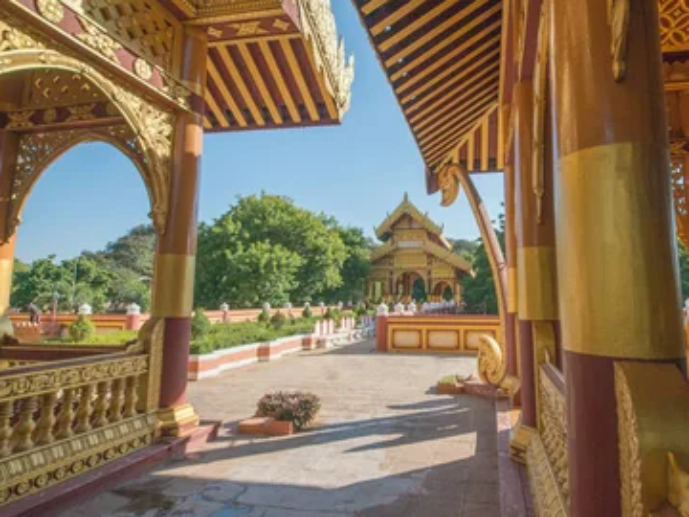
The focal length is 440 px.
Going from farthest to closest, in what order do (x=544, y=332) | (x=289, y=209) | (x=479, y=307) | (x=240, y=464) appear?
(x=289, y=209) > (x=479, y=307) > (x=240, y=464) > (x=544, y=332)

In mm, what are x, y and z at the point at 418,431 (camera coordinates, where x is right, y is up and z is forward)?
(958, -2129, 5398)

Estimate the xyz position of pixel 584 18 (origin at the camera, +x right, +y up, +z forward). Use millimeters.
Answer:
(880, 877, 1464)

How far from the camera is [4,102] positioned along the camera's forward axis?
6807 mm

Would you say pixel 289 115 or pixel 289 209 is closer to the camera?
pixel 289 115

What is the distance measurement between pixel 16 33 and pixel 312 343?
13793 millimetres

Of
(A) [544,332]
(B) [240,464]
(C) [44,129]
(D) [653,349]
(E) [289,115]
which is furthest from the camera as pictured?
(E) [289,115]

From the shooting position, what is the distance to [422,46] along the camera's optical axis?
4.92m

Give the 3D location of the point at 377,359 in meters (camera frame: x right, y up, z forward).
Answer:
(1.11, -2.91, 12.89)

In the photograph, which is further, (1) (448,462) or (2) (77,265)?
(2) (77,265)

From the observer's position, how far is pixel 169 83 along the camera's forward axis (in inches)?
205

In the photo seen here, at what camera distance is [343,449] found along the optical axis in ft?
16.0

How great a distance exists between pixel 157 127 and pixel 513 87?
3.89 metres

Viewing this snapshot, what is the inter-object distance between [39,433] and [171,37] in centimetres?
422

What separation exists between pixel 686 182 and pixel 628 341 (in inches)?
243

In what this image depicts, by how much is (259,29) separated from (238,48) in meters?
1.06

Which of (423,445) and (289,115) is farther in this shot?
(289,115)

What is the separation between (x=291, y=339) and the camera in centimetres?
1565

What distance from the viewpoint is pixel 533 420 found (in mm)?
3962

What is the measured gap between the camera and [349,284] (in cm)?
3594

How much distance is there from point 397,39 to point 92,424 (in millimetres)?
4828

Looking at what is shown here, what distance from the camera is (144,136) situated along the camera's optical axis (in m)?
4.98

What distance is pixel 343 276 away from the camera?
36.0 metres
